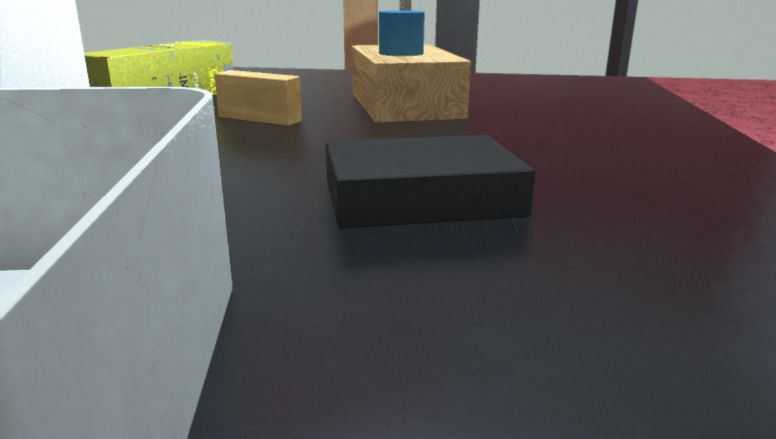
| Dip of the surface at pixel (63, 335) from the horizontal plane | 90° |
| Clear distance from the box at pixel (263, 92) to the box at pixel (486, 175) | 152 mm |
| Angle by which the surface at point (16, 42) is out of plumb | 0° |
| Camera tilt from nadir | 68° |
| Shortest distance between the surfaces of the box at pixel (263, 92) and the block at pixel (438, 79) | 62 mm |
